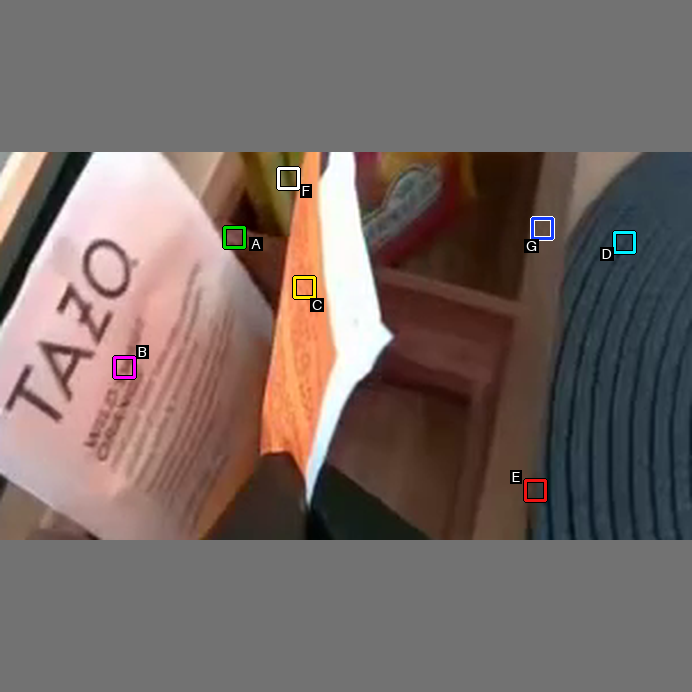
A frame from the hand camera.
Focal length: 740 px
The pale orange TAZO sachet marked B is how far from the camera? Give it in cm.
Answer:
12.3 centimeters
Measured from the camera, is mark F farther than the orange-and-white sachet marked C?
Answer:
yes
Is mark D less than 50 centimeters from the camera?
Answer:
yes
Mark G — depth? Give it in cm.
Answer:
17.0 centimeters
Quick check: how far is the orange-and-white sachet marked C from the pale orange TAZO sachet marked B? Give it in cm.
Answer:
3.4 centimeters
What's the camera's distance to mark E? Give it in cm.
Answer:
18.6 centimeters
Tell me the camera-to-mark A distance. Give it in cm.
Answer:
16.0 centimeters
